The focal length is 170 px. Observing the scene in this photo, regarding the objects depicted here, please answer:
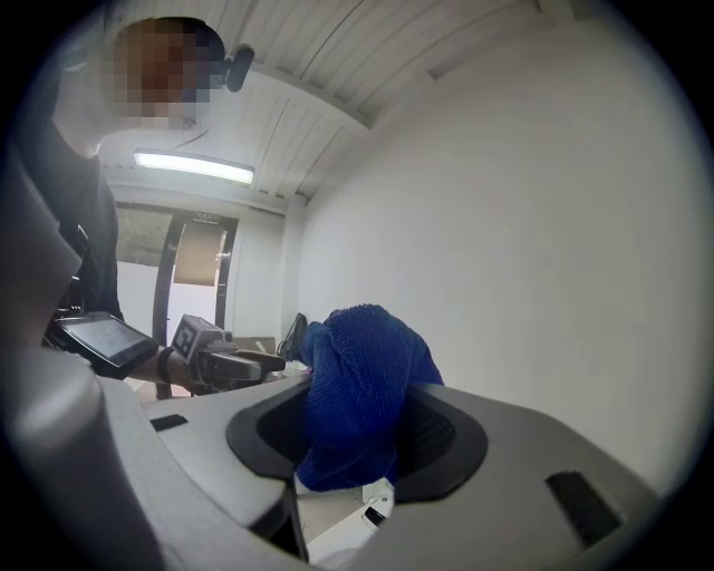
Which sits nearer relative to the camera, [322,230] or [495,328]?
[495,328]

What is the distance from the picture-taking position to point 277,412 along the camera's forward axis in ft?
0.200

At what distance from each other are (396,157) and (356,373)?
4.124 feet

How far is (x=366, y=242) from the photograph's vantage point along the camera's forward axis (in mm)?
1065

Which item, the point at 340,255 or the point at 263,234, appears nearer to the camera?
the point at 340,255

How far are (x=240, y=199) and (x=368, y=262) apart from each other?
2.141 metres

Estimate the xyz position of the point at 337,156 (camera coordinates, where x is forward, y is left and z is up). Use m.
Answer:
(1.645, 0.238, 1.460)

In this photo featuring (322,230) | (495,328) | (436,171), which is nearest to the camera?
(495,328)

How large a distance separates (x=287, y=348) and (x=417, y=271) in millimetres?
1437

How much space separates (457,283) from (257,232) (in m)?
2.364

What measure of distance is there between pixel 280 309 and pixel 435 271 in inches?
64.83

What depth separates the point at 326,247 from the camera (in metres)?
1.483

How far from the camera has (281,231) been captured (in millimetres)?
2224

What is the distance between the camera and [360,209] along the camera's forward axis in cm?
116.7

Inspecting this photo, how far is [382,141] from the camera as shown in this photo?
1.079 m

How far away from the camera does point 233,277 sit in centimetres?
177.2

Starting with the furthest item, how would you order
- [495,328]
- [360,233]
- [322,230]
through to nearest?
[322,230] > [360,233] > [495,328]

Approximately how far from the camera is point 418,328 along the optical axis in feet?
2.300

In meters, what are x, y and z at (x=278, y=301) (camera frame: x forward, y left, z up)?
(1.881, 0.947, -0.203)

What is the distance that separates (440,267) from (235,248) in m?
2.264

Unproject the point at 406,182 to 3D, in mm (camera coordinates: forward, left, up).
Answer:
(858, -276, 585)

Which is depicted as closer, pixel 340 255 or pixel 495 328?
pixel 495 328

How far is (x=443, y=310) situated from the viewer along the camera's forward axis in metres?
0.626
